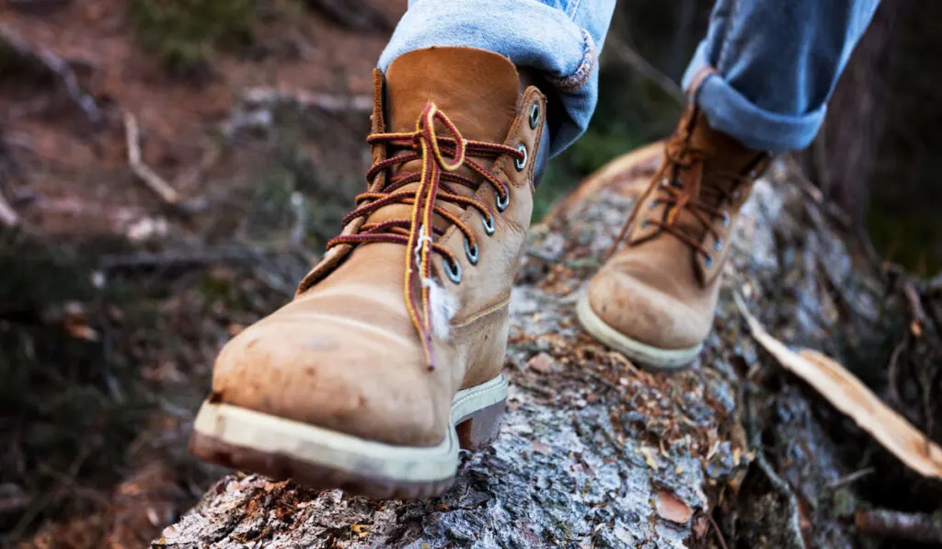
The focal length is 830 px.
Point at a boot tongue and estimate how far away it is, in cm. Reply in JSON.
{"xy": [454, 96], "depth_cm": 46.3}
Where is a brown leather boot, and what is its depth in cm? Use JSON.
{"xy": [397, 296], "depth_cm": 42.4}
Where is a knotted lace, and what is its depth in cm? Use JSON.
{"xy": [425, 202], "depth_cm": 44.6}
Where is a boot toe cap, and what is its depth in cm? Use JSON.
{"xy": [334, 378], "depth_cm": 37.3}
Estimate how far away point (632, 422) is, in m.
0.562
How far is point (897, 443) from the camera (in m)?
0.678
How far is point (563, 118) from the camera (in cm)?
53.3
